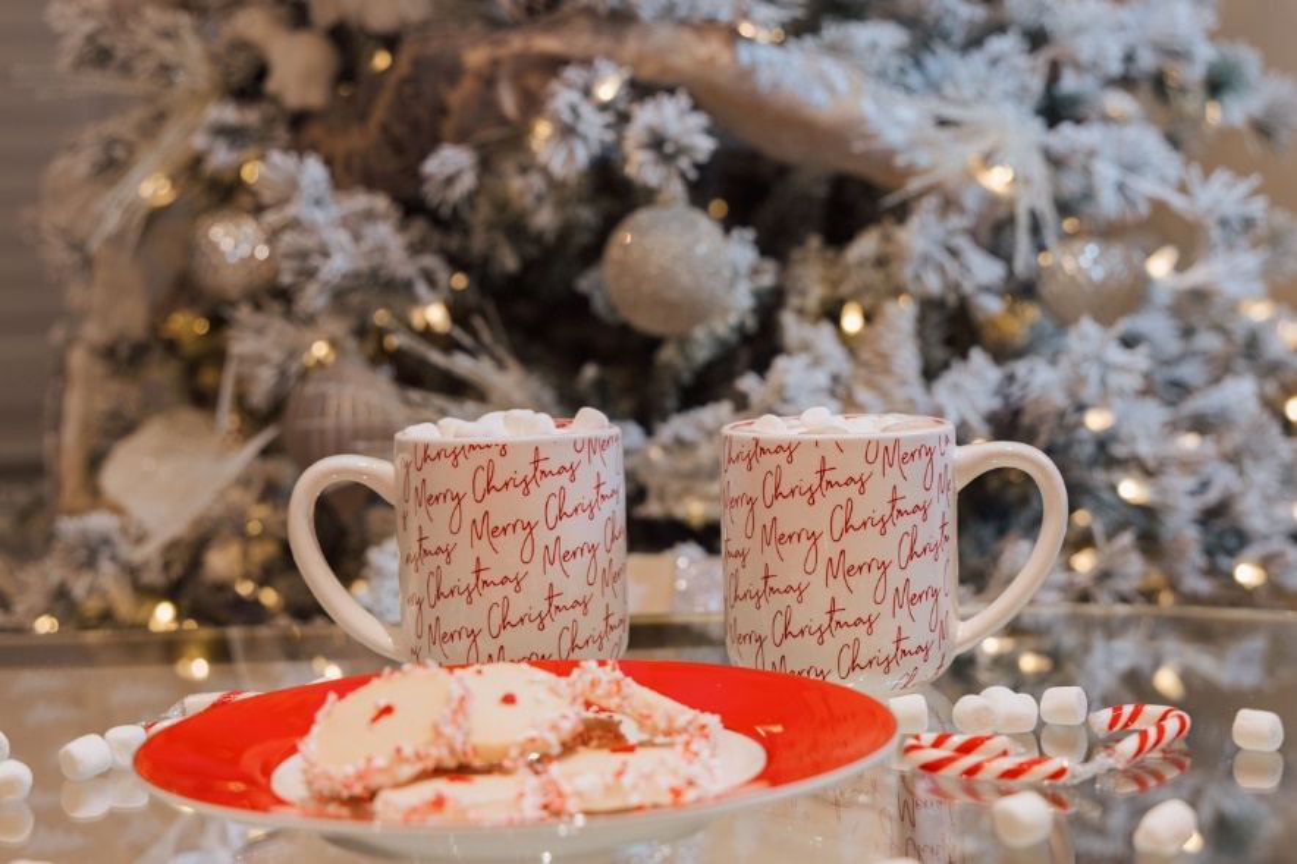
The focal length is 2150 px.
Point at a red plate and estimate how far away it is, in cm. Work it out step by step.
Position in the image: (740, 696)
Endpoints: (141, 772), (892, 731)
Apparent span = √((892 − 141)² + (772 − 731)²) = 752 px
Real span ≈ 24.0 cm
Distance = focal length × real span ÷ apparent span = 2150 × 24.0 ÷ 752 = 68.6 cm
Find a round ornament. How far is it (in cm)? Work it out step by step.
Position in the image: (668, 269)
Endpoints: (634, 211), (699, 323)
Apparent span = √((699 − 634)² + (323 − 211)²) = 129 px
Real span ≈ 8.0 cm
Distance = focal length × real span ÷ apparent span = 2150 × 8.0 ÷ 129 = 133.3 cm
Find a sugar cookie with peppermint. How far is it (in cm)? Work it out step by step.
Position in the image: (386, 734)
Endpoints: (302, 775), (465, 693)
Apparent span = √((465 − 302)² + (775 − 693)²) = 182 px
Real span ≈ 5.5 cm
Distance = focal length × real span ÷ apparent span = 2150 × 5.5 ÷ 182 = 65.0 cm
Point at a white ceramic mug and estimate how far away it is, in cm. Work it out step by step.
Position in the image: (861, 547)
Endpoints: (726, 571), (1064, 515)
Apparent span = √((1064 − 726)² + (571 − 515)²) = 343 px
Real span ≈ 12.3 cm
Distance = focal length × real span ÷ apparent span = 2150 × 12.3 ÷ 343 = 77.1 cm
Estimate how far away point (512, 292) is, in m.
1.596
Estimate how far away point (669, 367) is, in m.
1.480
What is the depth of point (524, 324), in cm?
159.0
